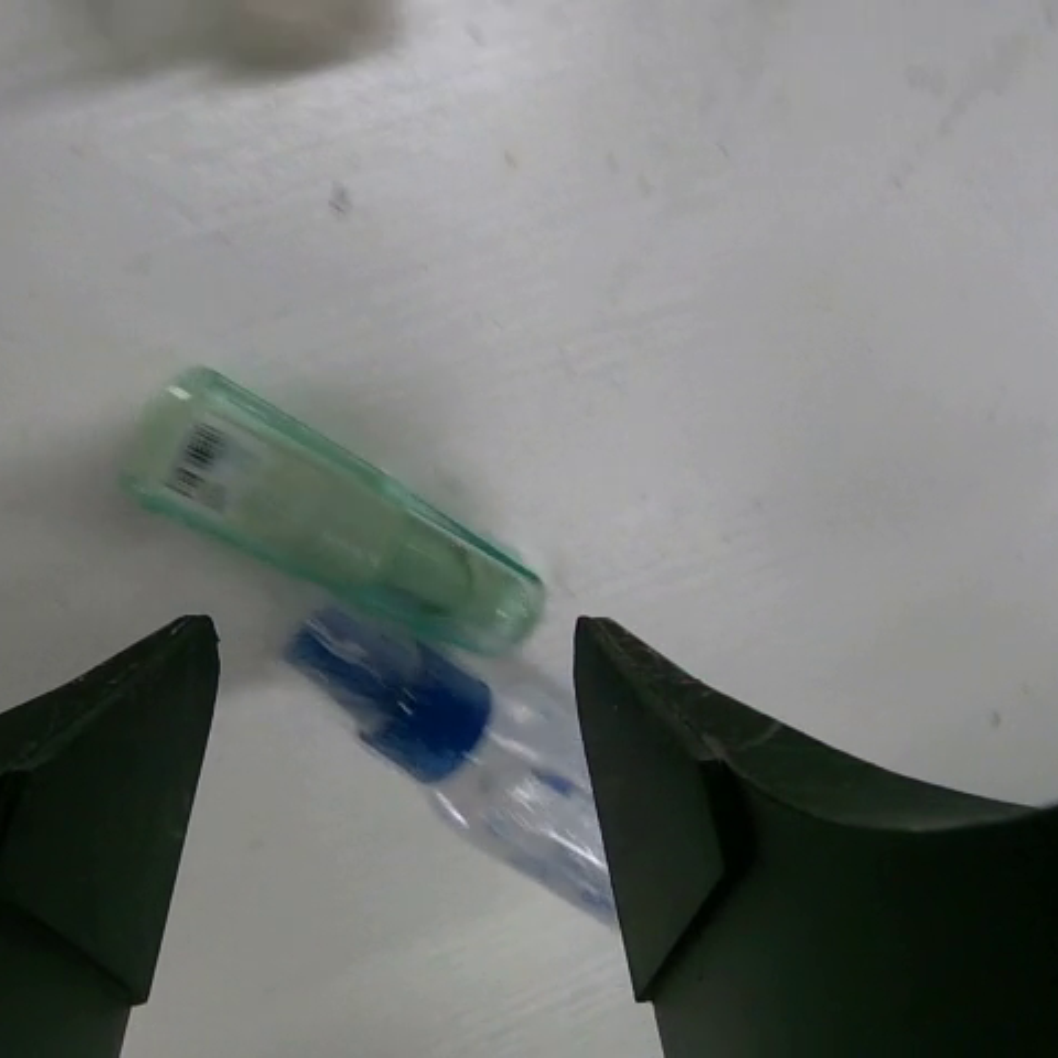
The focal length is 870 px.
Say right or left: which way should the translucent green tube move to be centred horizontally in this photo?
right
Measured from the blue cap seen at (419, 706), is the translucent green tube up or down in the camera frame?
up
Is the translucent green tube too wide for the fingers, given they open to 1 cm? Yes or no?
yes
Measured against the translucent green tube, does the blue cap seen at (419, 706) sit left or right in the frame?
right
